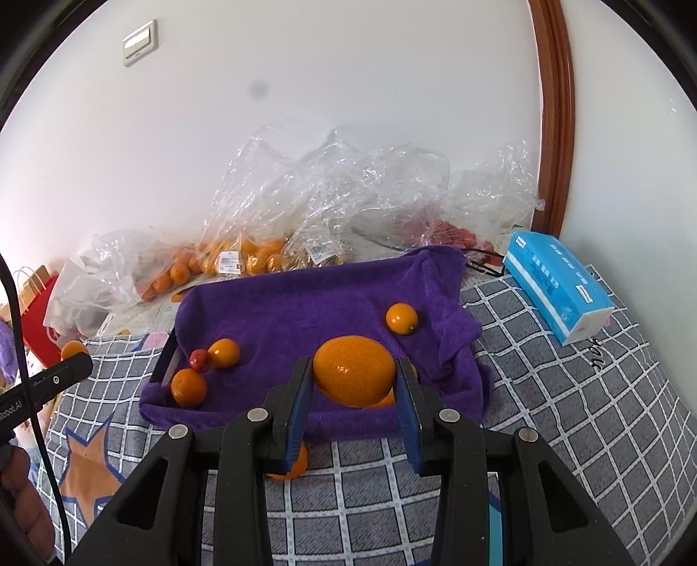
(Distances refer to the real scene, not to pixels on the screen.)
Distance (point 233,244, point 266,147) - 7 in
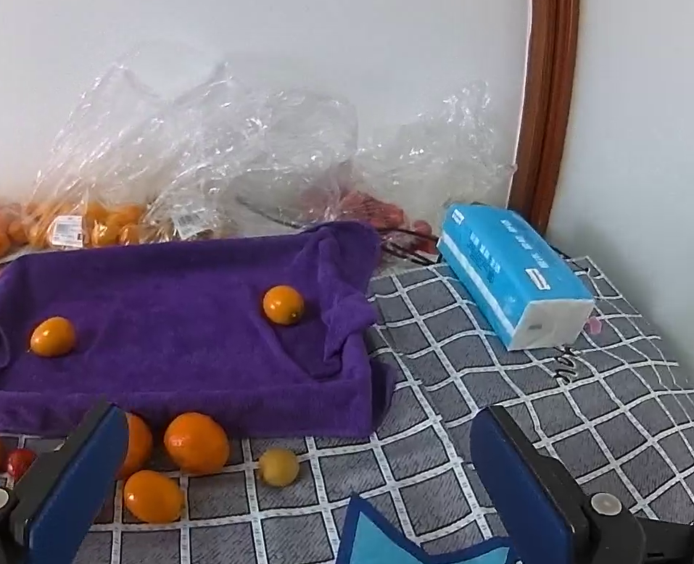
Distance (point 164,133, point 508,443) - 20 in
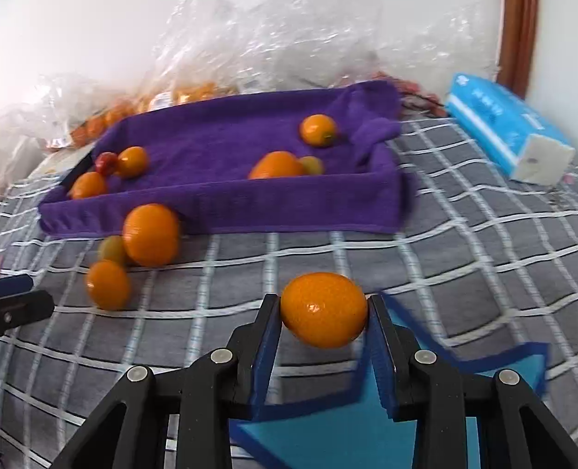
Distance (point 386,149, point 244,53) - 12 in
